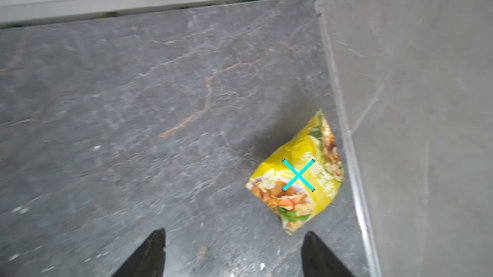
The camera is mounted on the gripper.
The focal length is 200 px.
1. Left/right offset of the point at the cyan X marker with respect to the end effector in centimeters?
right 8.8
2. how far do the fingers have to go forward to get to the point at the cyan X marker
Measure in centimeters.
14.8
